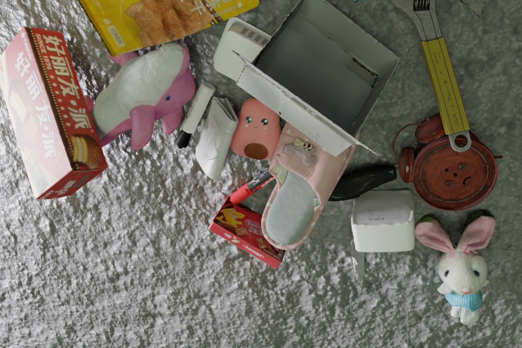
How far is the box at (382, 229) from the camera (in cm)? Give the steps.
Endpoints: (362, 194), (362, 279)
Physical size ≈ 13.9 cm
Size in pixels = 279 - 194 = 85 px
Focal length ≈ 460 px
Depth = focal length × physical size / size in pixels = 460 × 13.9 / 85 = 75.2 cm
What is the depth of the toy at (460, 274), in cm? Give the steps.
Endpoints: (472, 213), (472, 324)
Physical size ≈ 18.3 cm
Size in pixels = 324 - 213 = 111 px
Depth = focal length × physical size / size in pixels = 460 × 18.3 / 111 = 75.8 cm
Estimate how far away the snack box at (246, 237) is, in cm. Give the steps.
Endpoints: (217, 213), (284, 254)
Physical size ≈ 13.5 cm
Size in pixels = √((284 - 217)² + (254 - 213)²) = 79 px
Depth = focal length × physical size / size in pixels = 460 × 13.5 / 79 = 78.6 cm
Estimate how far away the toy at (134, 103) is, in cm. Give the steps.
Endpoints: (86, 97), (193, 97)
Physical size ≈ 16.8 cm
Size in pixels = 193 - 86 = 107 px
Depth = focal length × physical size / size in pixels = 460 × 16.8 / 107 = 72.2 cm
